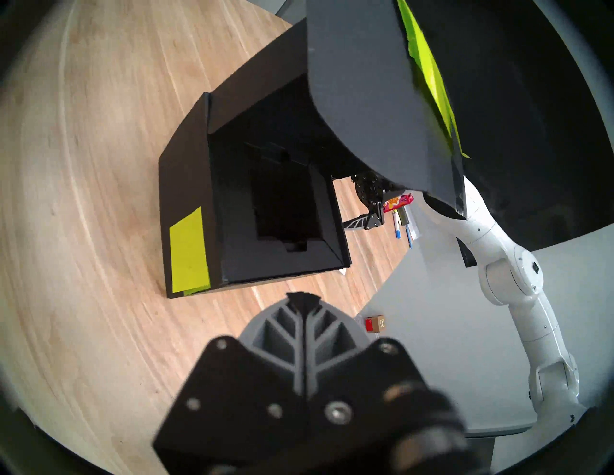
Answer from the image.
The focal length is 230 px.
Now find how far the box at 185,206 is from the spot at pixel 366,309.
My estimate is 1.748 m.

the camera and the spot at pixel 245,315 more than 0.3 m apart? Yes or no?
Yes.

How far apart are the spot at pixel 519,249 and the spot at pixel 245,315 in real space, point to point?
The distance is about 0.540 m.

I'd like the distance from the camera to the box at 185,206.
About 0.249 m from the camera.

Am I right that the spot at pixel 152,152 is closer to the camera than the spot at pixel 521,283, or not? Yes or no?
Yes.

